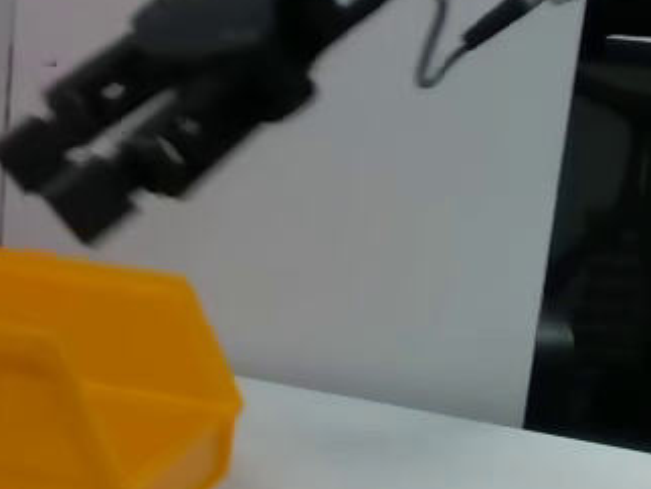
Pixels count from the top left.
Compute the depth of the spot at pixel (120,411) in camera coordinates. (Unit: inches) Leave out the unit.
23.7
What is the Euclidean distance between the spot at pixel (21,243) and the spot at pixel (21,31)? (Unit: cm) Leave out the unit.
14.9
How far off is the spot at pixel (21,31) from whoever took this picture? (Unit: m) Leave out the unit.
0.887
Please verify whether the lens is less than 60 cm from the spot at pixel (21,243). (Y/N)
N
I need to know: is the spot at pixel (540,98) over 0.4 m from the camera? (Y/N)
Y
